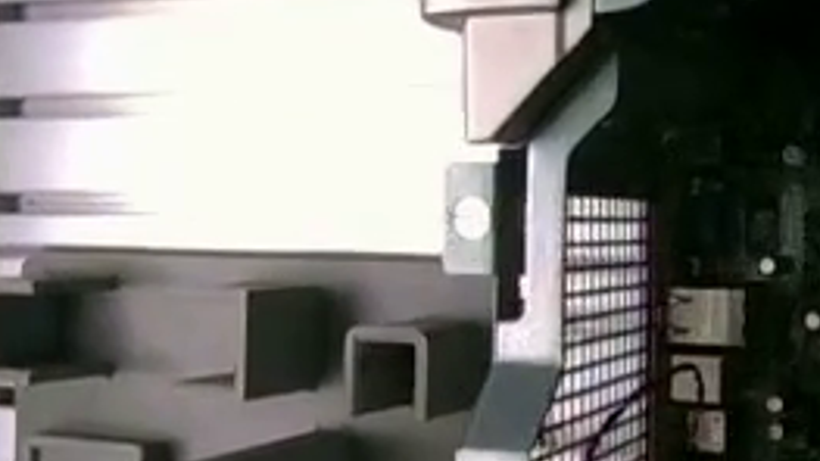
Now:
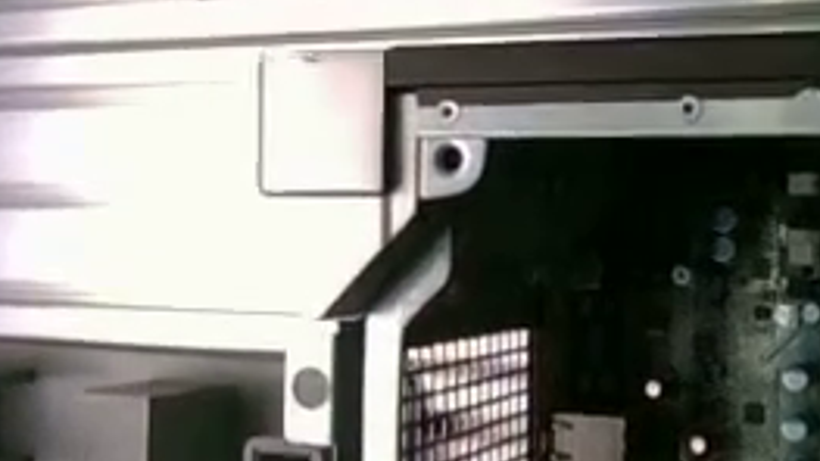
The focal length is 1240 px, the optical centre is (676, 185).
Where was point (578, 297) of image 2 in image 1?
[691, 175]
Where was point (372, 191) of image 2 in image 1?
[547, 6]
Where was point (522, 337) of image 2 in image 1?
[642, 209]
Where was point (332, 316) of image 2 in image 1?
[494, 141]
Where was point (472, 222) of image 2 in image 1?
[633, 54]
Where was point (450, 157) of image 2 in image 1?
out of view
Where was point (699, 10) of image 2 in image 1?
out of view
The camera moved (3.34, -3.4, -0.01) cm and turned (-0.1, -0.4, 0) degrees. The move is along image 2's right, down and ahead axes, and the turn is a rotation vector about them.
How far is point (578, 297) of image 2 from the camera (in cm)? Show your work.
Match in image 1: (691, 175)
Lens distortion: small
Corrected for the turn = (691, 175) rotated by (0.1, 0.4, 0) degrees = (700, 173)
Disparity in y = 173 − 297 = -124 px
Pixels from centre = 173 − 185 = -12 px
Depth = (focal length × move down − pixels from centre × move ahead) / disparity = (1240 × (-3.4) − (-12) × (-0.01)) / (-124) = (-4216 − 0.12) / (-124) = -4216.12 / (-124) = 34.0 cm
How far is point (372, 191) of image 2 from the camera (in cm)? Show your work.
Match in image 1: (547, 6)
Lens distortion: small
Corrected for the turn = (547, 6) rotated by (0.1, 0.4, 0) degrees = (556, 4)
Disparity in y = 4 − 191 = -187 px
Pixels from centre = 4 − 185 = -181 px
Depth = (focal length × move down − pixels from centre × move ahead) / disparity = (1240 × (-3.4) − (-181) × (-0.01)) / (-187) = (-4216 − 1.81) / (-187) = -4217.81 / (-187) = 22.6 cm
